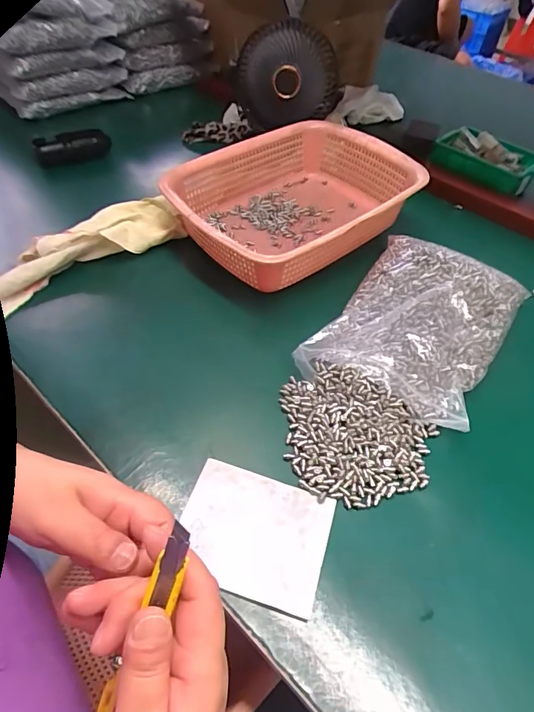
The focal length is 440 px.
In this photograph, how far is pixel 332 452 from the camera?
0.375 m

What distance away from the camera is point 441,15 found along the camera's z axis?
209.5cm

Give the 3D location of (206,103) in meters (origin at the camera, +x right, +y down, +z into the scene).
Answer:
(-0.127, -0.527, 0.917)

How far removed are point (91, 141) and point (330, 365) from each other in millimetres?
561

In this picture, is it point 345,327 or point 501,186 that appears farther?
point 501,186

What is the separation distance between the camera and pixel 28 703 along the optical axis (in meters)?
0.235

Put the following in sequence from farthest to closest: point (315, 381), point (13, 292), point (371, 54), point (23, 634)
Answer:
1. point (371, 54)
2. point (13, 292)
3. point (315, 381)
4. point (23, 634)

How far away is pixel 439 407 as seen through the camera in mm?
403

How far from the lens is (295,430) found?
39.0 cm

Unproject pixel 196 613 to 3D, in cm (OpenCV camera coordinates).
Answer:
(-3.4, 12.5, 21.3)

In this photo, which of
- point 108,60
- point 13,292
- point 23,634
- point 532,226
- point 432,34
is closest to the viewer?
point 23,634

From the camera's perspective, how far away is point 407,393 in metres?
0.416

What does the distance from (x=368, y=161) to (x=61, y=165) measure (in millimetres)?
471

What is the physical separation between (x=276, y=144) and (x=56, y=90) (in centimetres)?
44.5

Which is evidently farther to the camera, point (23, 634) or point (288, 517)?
point (288, 517)

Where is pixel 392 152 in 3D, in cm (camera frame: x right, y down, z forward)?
(16.7, -27.1, 58.4)

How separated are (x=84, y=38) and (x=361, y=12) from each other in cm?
51.9

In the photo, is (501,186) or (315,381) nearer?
(315,381)

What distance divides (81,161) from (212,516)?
62.4 cm

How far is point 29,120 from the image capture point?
779 millimetres

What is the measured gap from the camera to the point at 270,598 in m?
0.300

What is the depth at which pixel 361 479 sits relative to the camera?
36.3cm

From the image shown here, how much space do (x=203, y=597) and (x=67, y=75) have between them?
2.974 ft
